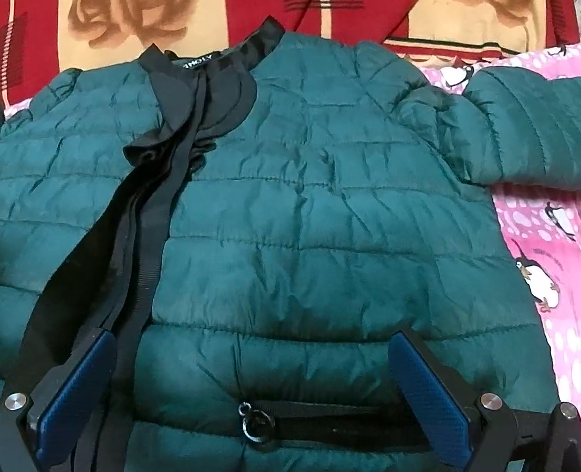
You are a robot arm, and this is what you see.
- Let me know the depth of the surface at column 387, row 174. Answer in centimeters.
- approximately 20.0 cm
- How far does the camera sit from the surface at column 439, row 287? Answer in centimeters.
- approximately 14.5 cm
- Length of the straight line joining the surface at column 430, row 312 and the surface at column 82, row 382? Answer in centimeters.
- approximately 14.0 cm
